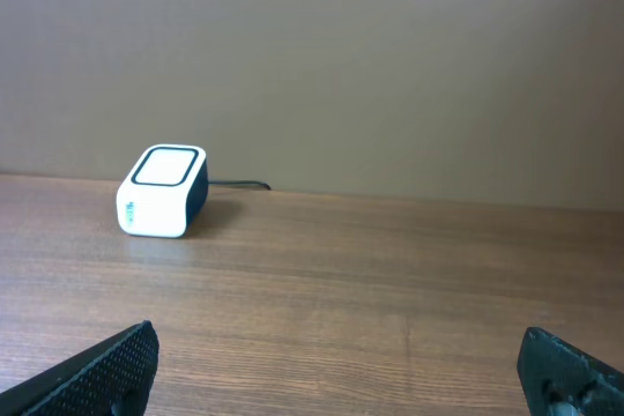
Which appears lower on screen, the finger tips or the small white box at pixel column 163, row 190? the finger tips
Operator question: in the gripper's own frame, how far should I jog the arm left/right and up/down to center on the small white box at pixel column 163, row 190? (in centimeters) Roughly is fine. 22 centimeters to the left / 11 centimeters down
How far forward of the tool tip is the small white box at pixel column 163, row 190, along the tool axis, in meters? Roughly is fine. 0.36 meters
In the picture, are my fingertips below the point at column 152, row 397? no
